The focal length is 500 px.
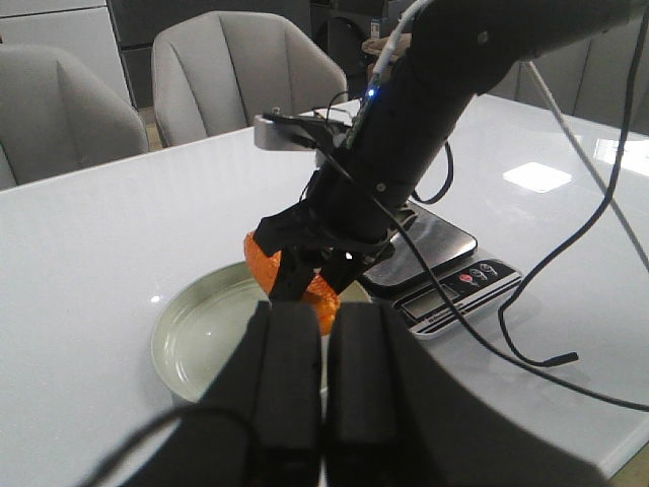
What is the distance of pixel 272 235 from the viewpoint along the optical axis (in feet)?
1.109

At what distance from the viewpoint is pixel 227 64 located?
3.995ft

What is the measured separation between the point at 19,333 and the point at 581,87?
3.897 ft

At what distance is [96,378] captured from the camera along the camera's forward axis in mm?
432

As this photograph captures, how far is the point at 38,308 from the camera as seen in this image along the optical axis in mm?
522

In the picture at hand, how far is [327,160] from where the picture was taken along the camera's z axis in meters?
0.350

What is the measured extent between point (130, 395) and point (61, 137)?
78.0cm

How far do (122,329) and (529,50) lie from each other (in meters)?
0.424

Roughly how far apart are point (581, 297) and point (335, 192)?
0.988 ft

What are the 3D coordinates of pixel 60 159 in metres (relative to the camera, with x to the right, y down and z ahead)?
(-0.546, -0.126, 1.032)

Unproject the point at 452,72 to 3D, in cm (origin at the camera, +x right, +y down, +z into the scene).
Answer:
(7.3, -8.6, 28.8)

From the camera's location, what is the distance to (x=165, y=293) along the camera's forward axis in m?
0.532

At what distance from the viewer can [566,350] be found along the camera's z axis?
0.435 meters

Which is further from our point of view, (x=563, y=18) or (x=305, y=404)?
(x=563, y=18)

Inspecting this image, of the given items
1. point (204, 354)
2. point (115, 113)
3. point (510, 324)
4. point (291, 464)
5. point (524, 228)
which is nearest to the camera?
point (291, 464)

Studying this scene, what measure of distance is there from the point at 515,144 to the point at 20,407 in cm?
75.5

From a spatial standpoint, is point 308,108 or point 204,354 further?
point 308,108

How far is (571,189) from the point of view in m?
0.684

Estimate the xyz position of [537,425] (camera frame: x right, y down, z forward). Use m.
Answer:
(0.158, 0.152, 0.374)

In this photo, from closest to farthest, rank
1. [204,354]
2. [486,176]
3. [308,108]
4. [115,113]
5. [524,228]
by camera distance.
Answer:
[204,354]
[524,228]
[486,176]
[115,113]
[308,108]

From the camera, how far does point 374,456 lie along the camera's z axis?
0.076m

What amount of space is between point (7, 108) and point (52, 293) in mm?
627

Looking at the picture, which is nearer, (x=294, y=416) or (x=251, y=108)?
(x=294, y=416)
